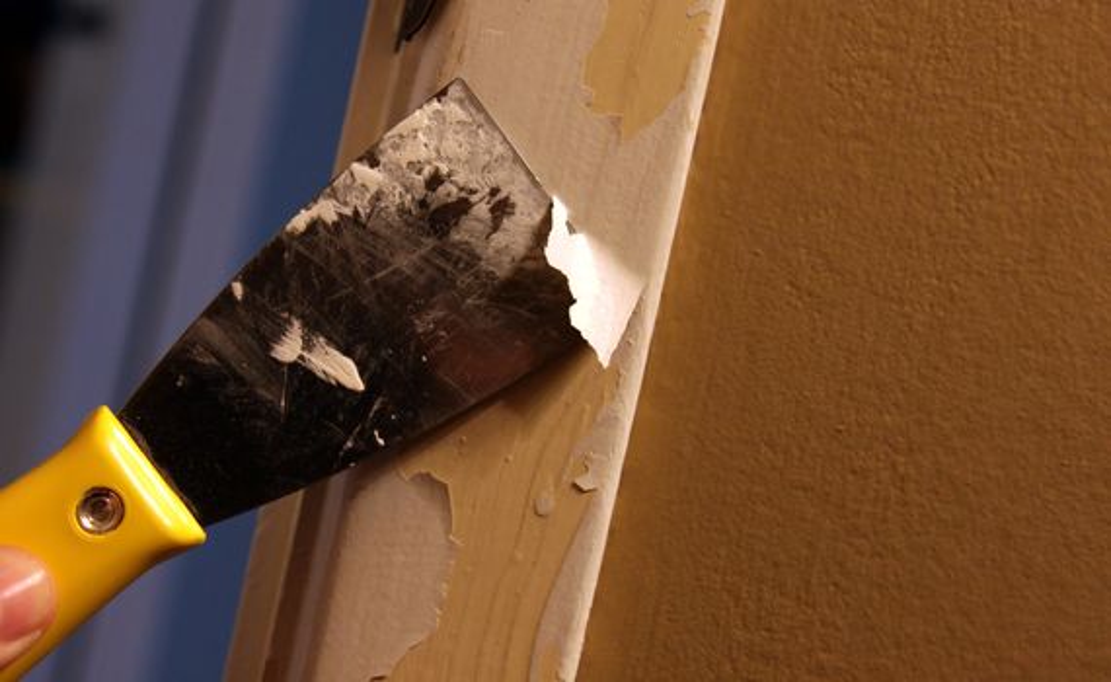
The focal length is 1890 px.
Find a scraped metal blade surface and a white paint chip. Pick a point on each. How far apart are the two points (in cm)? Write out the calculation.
Scraped metal blade surface: at (363, 318), depth ≈ 31.6 cm
White paint chip: at (593, 285), depth ≈ 30.8 cm
Difference in the image plane ≈ 3.9 cm
Depth difference = 31.6 - 30.8 = 0.8 cm
Total distance = √(difference in the image plane² + depth difference²) = √(3.9² + 0.8²) = 4.0 cm
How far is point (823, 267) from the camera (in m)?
0.313
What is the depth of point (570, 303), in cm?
30.9
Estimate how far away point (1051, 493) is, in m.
0.309
